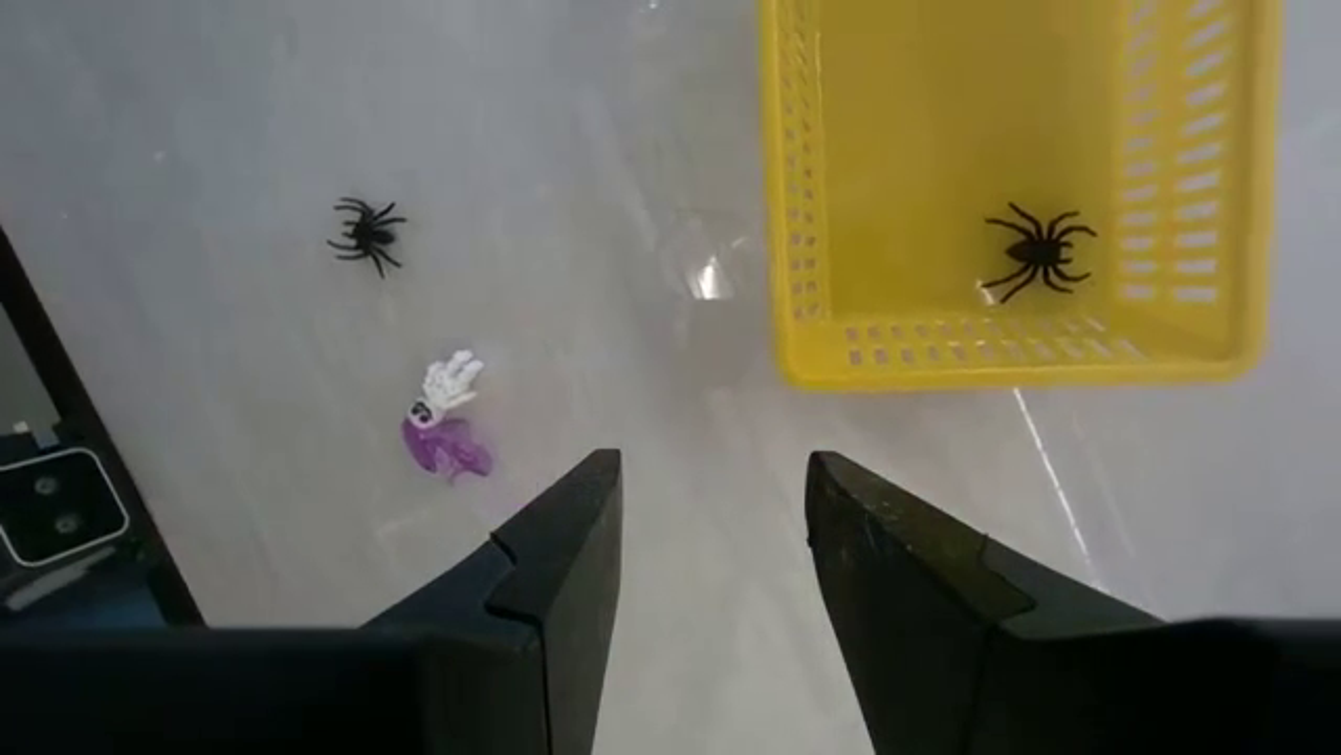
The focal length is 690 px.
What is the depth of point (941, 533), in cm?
7.7
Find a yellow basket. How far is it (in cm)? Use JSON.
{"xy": [956, 105], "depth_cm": 21.2}
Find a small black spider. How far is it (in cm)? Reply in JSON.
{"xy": [1040, 248], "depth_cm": 21.0}
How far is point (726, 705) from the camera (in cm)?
26.0
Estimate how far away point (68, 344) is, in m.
0.308
